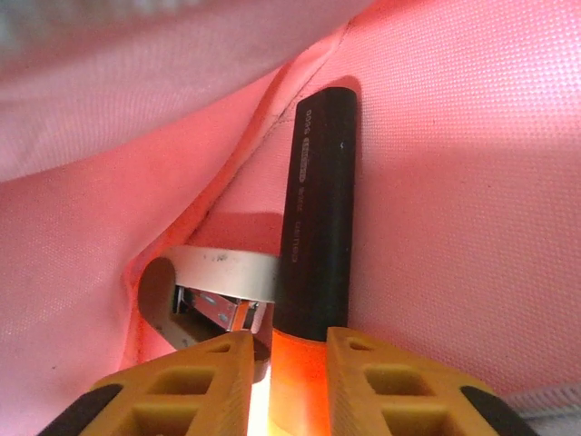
From where the picture was taken, the black cylinder at x=318, y=209 is about 89 millimetres away.
Relative to the camera, the point at x=369, y=366 sits at a depth of 71 millimetres.
Straight-line distance, the point at x=465, y=296 to the black cylinder at x=318, y=209: 38 millimetres.
A straight line from the point at x=507, y=291 to the point at x=480, y=62 would be 47 millimetres long.
Looking through the camera, the point at x=468, y=235 is about 69 millimetres away.
